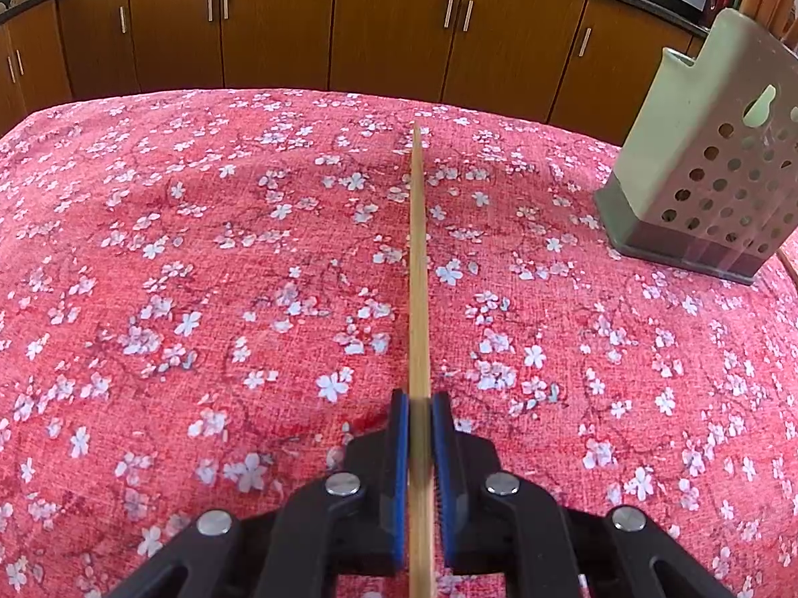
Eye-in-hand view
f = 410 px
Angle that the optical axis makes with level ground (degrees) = 50
